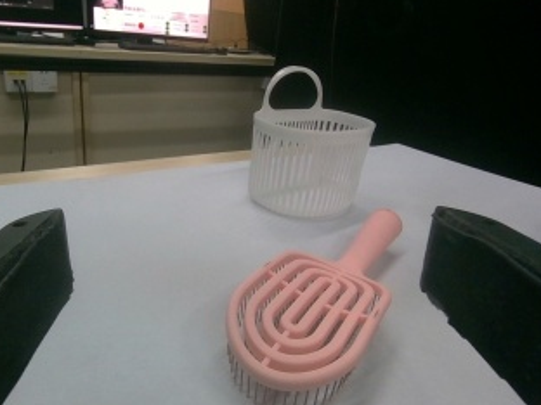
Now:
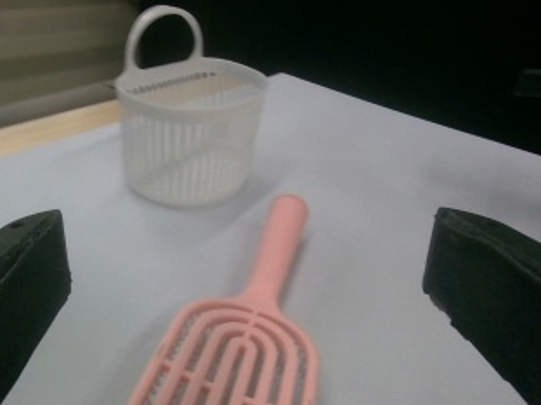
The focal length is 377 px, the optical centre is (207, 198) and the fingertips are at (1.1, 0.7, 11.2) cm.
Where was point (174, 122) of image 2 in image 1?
[293, 141]
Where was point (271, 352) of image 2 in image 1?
[351, 288]
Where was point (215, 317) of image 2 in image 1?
[306, 263]
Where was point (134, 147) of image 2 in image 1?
[259, 164]
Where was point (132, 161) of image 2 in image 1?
[256, 177]
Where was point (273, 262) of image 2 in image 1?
[363, 248]
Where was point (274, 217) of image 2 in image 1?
[370, 221]
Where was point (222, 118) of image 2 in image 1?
[333, 143]
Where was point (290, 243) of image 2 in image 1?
[381, 242]
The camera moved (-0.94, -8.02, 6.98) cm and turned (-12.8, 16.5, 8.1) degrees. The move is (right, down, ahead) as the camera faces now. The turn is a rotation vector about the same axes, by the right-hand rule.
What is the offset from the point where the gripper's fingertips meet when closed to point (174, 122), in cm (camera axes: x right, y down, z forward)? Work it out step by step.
In image 1: (293, 141)
Lens distortion: small
With the camera's turn undone = (293, 141) rotated by (12.8, -16.5, -8.1) degrees = (169, 48)
Shift in y = 48 − 122 = -74 px
Pixels from centre = 48 − 198 = -150 px
Depth = (focal length × move down − pixels from centre × move ahead) / shift = (377 × (-8.02) − (-150) × 6.98) / (-74) = (-3023.54 − (-1047)) / (-74) = -1976.54 / (-74) = 26.7 cm
Right of the camera = (x − centre x) × depth / focal length = (174 − 207) × 26.7 / 377 = -2.3 cm
Down from the camera = (y − centre y) × depth / focal length = (122 − 198) × 26.7 / 377 = -5.4 cm
From the fingertips = (right, down, depth) − fingertips = (-2.3, -5.4, 26.7) − (1.1, 0.7, 11.2) = (-3.4, -6.1, 15.5) cm
Between the fingers? no
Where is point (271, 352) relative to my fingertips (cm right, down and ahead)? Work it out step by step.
In image 1: (351, 288)
Lens distortion: small
With the camera's turn undone = (351, 288) rotated by (12.8, -16.5, -8.1) degrees = (239, 187)
Shift in y = 187 − 352 = -165 px
Pixels from centre = 187 − 198 = -11 px
Depth = (focal length × move down − pixels from centre × move ahead) / shift = (377 × (-8.02) − (-11) × 6.98) / (-165) = (-3023.54 − (-76.78)) / (-165) = -2946.76 / (-165) = 17.9 cm
Right of the camera = (x − centre x) × depth / focal length = (271 − 207) × 17.9 / 377 = 3.0 cm
Down from the camera = (y − centre y) × depth / focal length = (352 − 198) × 17.9 / 377 = 7.3 cm
From the fingertips = (right, down, depth) − fingertips = (3.0, 7.3, 17.9) − (1.1, 0.7, 11.2) = (1.9, 6.6, 6.7) cm
Between the fingers? no
